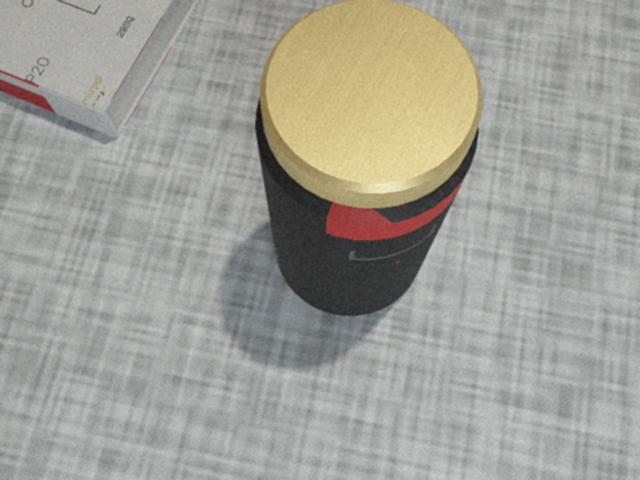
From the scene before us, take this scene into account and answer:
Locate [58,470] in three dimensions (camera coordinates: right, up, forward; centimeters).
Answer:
(-11.4, -10.1, 30.2)

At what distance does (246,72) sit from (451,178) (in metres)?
0.192

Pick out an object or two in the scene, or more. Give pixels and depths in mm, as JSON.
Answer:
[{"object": "jar", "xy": [363, 148], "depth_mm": 194}]

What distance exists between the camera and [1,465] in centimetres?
30.3

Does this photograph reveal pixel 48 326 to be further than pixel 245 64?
No

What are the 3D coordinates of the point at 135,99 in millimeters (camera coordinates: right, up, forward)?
(-97, 74, 362)

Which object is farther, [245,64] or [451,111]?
[245,64]

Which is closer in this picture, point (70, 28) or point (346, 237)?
point (346, 237)

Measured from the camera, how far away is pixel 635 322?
0.326 metres

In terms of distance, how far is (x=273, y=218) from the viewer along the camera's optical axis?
0.842ft

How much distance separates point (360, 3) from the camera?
21.1 cm

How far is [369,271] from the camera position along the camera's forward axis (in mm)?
253

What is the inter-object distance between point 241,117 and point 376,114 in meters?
0.175

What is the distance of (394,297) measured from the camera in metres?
0.310

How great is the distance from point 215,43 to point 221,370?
0.582 ft

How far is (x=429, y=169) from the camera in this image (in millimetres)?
192

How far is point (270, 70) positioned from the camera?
0.202 m

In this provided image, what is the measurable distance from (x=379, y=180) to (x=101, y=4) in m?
0.230
